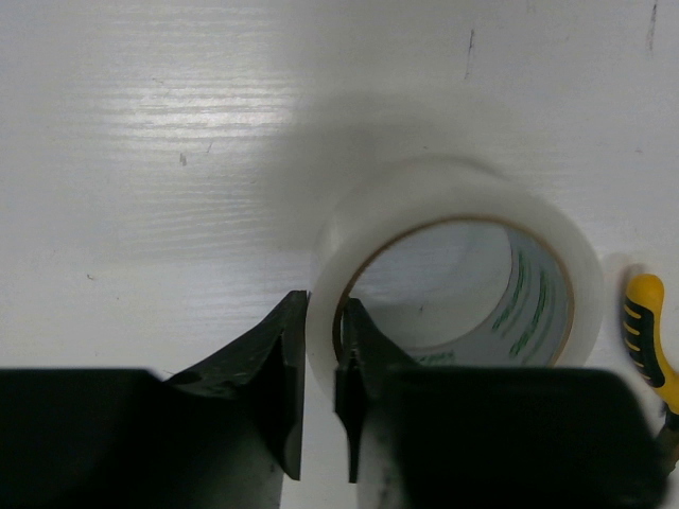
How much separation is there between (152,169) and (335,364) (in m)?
0.099

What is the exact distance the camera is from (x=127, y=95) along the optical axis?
146mm

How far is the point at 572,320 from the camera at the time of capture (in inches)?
5.31

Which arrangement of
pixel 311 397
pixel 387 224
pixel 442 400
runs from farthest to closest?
pixel 311 397 → pixel 387 224 → pixel 442 400

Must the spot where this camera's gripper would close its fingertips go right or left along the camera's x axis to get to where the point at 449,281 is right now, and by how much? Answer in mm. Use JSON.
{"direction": "right", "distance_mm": 53}

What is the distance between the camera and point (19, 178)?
15.6 cm

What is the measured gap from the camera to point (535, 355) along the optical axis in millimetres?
151

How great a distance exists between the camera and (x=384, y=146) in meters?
0.157

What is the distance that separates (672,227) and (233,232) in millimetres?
184

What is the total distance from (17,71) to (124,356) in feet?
0.391

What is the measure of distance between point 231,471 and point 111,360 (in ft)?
0.515

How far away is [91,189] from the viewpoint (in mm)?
158

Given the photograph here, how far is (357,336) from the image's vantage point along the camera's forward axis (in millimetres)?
99

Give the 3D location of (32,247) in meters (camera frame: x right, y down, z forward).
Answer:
(-0.124, -0.004, 0.166)

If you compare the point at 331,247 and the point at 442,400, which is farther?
the point at 331,247

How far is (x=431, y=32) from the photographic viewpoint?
14.2cm

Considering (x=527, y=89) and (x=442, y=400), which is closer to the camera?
(x=442, y=400)

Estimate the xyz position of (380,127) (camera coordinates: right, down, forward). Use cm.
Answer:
(1.5, -4.8, 15.4)

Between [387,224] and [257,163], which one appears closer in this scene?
[387,224]

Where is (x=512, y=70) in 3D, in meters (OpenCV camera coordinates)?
(0.062, -0.067, 0.148)

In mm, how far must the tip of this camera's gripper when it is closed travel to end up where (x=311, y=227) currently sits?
35

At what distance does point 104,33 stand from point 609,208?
0.201m

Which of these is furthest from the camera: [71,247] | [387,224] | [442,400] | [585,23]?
[71,247]

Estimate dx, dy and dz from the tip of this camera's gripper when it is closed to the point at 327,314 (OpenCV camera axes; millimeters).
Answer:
(2, 1, -18)

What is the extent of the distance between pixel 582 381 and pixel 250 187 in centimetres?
14.3

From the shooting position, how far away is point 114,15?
0.137 meters

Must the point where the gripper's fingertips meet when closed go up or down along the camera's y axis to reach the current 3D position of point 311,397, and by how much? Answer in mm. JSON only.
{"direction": "down", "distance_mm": 51}
